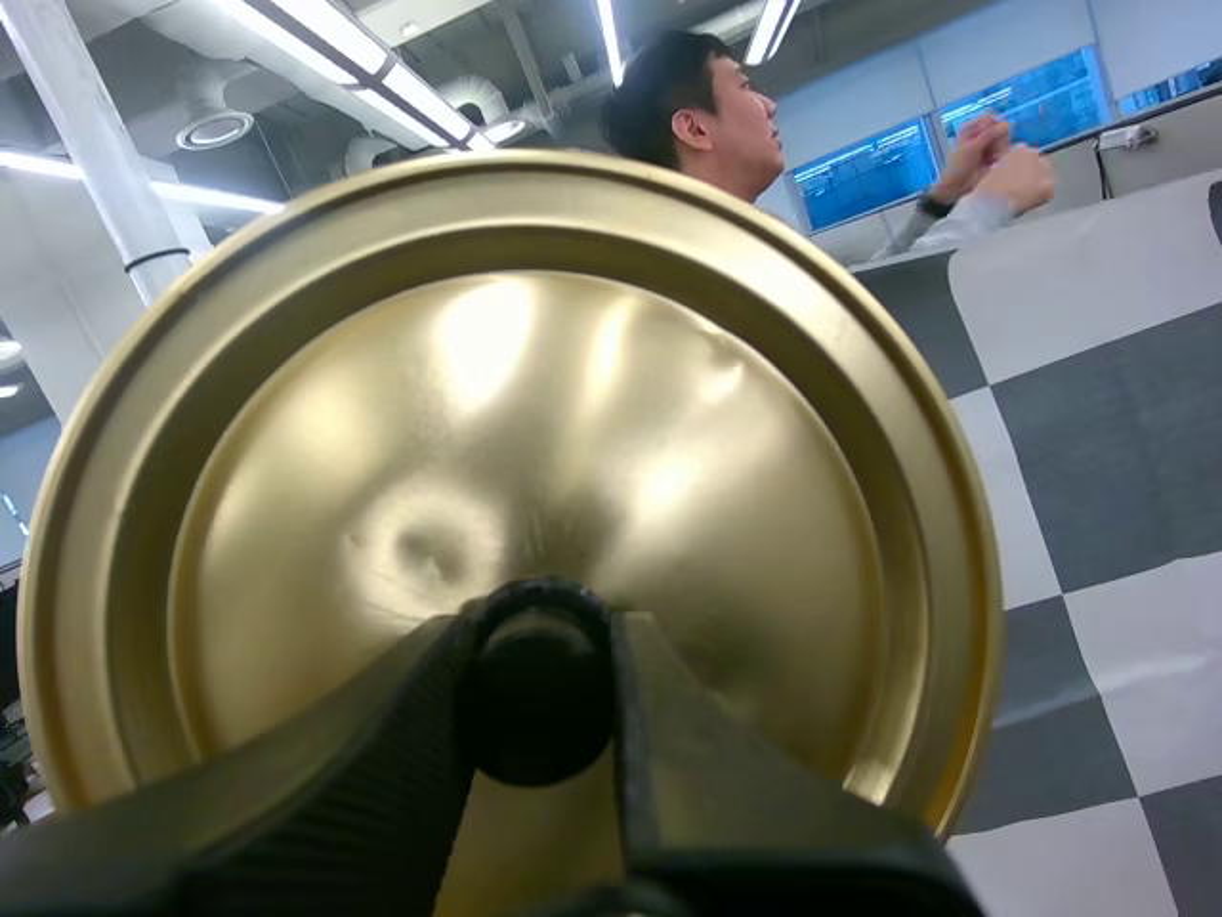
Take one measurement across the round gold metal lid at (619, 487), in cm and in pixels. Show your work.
Physical size ≈ 17.7 cm
Edges: (50, 473), (981, 497)
Apparent size = √((981 − 50)² + (497 − 473)²) = 931 px
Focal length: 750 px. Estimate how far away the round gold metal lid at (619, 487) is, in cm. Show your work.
Depth = focal length × physical size ÷ apparent size = 750 × 17.7 ÷ 931 = 14.3 cm
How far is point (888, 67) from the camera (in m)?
5.097
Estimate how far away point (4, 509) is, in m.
4.616
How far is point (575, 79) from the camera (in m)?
4.811
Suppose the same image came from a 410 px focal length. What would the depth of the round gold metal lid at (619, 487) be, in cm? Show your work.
Depth = focal length × physical size ÷ apparent size = 410 × 17.7 ÷ 931 = 7.8 cm
